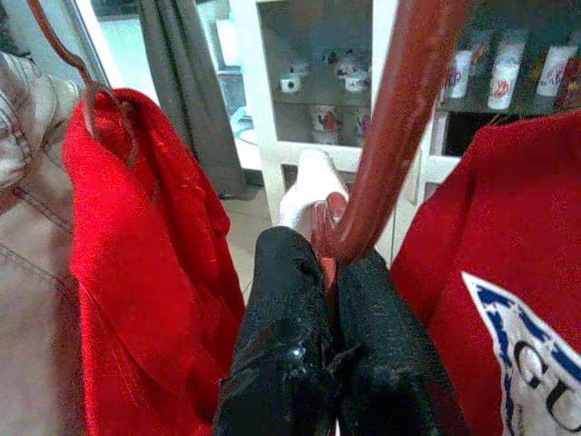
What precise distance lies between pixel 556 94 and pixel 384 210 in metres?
0.883

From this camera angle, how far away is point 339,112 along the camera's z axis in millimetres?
975

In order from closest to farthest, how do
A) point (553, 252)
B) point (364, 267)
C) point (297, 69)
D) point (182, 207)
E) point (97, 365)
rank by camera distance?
point (364, 267), point (97, 365), point (553, 252), point (182, 207), point (297, 69)

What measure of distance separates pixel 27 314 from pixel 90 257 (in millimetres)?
170

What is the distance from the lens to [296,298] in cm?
6.5

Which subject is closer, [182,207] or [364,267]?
[364,267]

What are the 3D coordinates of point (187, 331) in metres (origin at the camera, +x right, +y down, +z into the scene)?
(-0.061, 0.072, 0.228)

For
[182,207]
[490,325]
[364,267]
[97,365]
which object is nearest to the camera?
[364,267]

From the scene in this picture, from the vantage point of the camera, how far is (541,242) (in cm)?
22.5

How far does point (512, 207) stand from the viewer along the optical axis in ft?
0.783

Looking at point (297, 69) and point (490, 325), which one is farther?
point (297, 69)

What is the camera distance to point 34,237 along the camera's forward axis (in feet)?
1.001

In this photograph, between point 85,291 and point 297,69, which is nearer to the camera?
point 85,291

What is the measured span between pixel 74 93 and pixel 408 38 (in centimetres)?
40.3

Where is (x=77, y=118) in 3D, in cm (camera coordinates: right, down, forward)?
(-12.9, -6.0, 22.7)

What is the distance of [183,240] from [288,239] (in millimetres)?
319

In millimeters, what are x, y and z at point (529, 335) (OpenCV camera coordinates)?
(170, 83, 253)

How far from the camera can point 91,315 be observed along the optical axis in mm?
171

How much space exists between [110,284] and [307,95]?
34.60 inches

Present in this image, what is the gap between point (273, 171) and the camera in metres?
1.079

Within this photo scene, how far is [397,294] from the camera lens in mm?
70

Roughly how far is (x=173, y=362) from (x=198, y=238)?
18.2cm

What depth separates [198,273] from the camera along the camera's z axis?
39.9cm
